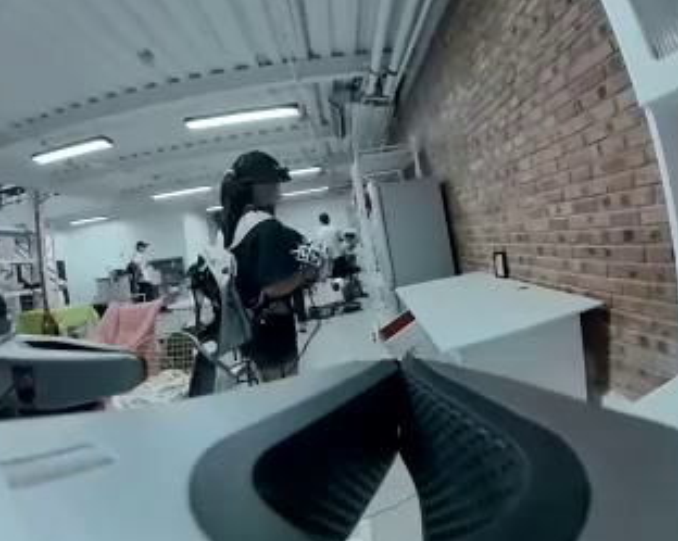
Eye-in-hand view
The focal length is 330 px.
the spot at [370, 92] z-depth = 2.82 m
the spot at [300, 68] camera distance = 2.73 m
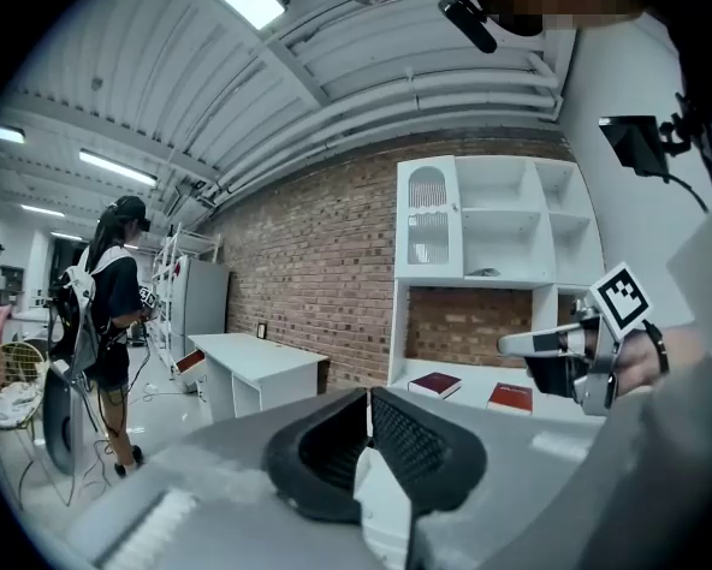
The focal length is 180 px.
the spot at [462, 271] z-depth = 0.67 m
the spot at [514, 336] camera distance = 0.18 m
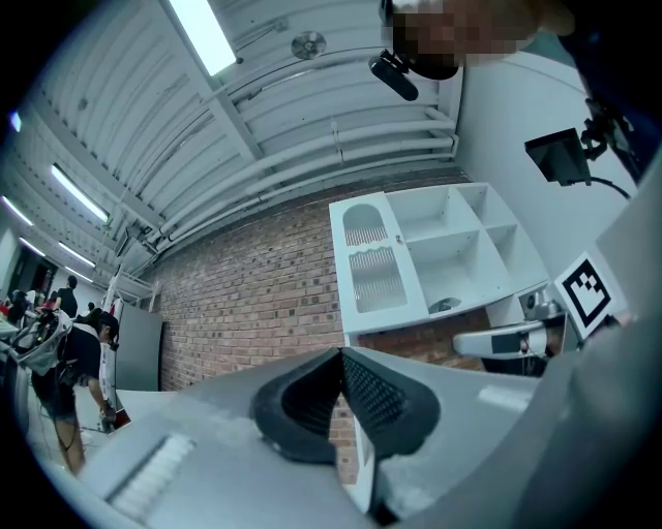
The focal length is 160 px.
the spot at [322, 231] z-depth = 1.13 m
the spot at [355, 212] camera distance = 0.74 m
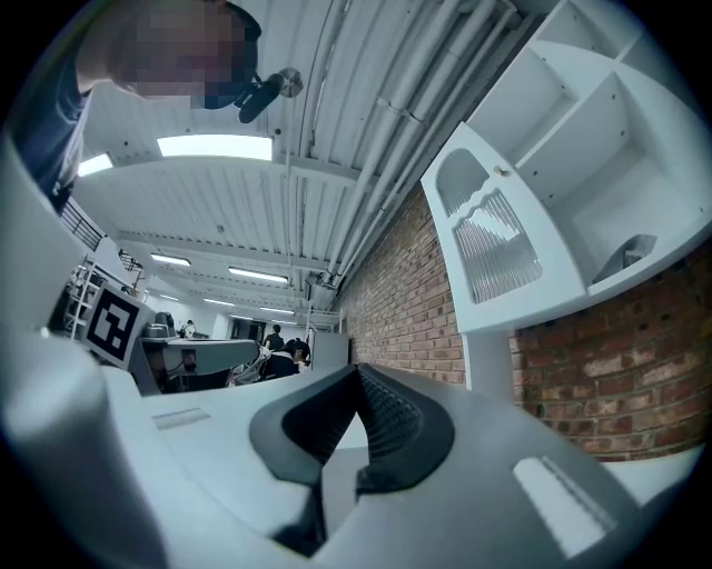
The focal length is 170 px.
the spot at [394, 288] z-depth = 1.41 m
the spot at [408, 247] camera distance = 1.27 m
